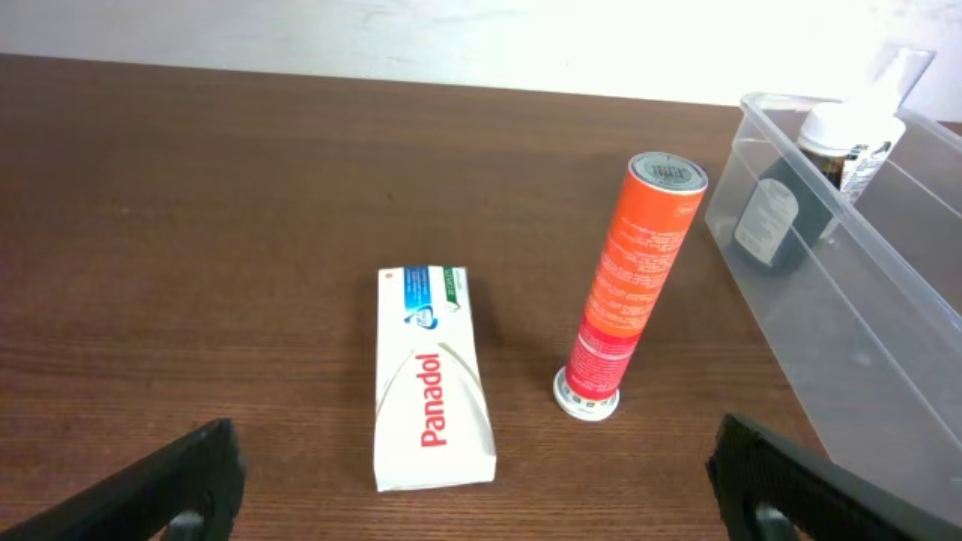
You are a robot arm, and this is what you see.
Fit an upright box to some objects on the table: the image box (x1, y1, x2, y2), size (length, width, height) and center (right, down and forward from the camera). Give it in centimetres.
1. white Panadol box: [374, 266, 496, 491], [11.8, 4.9, 3.0], [-2.7, 5.0, 24.8] cm

